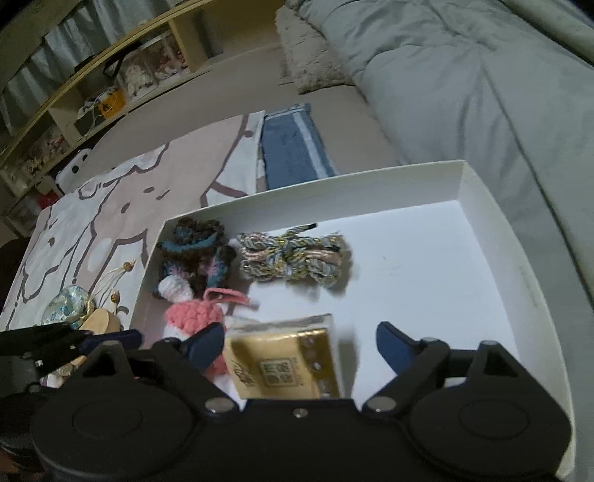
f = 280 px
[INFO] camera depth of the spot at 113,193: 45.3 centimeters
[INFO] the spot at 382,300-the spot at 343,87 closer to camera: the spot at 382,300
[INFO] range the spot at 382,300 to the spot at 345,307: 3.1 centimeters
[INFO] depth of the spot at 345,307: 22.0 centimeters
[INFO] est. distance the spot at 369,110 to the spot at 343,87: 14.4 centimeters
